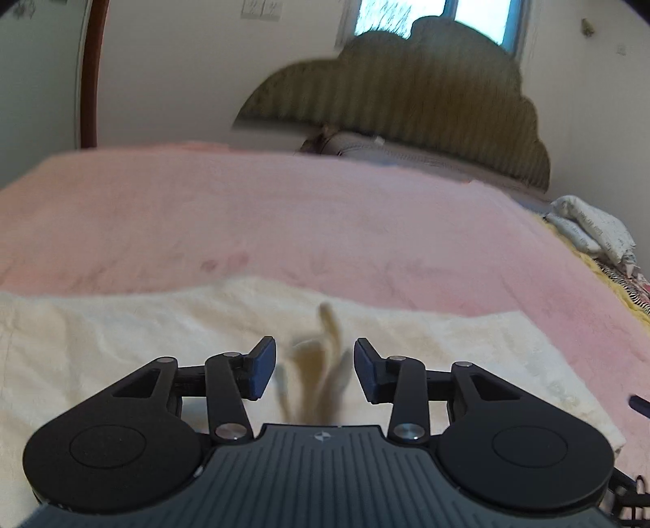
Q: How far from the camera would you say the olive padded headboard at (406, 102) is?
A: 49.8 inches
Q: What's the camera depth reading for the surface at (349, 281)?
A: 11.8 inches
